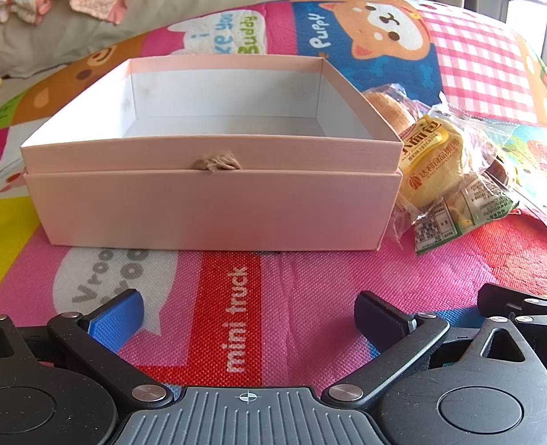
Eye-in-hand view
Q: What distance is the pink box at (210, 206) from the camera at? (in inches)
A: It's about 6.4 in away.
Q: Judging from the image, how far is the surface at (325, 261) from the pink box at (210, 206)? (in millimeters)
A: Estimated: 70 mm.
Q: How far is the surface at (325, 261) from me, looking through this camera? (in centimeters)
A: It's roughly 18.5 cm from the lens.
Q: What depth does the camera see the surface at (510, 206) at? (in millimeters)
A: I'd say 165 mm.
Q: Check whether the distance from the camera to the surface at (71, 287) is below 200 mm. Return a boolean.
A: True
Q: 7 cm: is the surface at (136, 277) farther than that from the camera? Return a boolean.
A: True
